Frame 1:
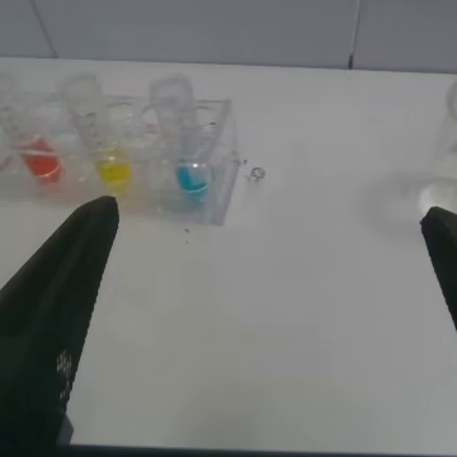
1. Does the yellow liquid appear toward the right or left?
left
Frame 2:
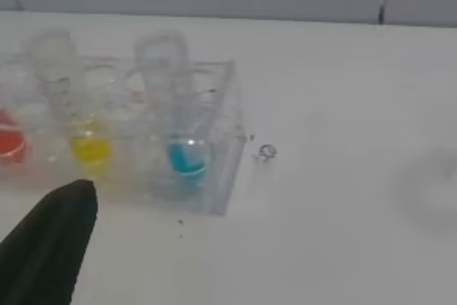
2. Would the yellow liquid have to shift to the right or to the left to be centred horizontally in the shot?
right
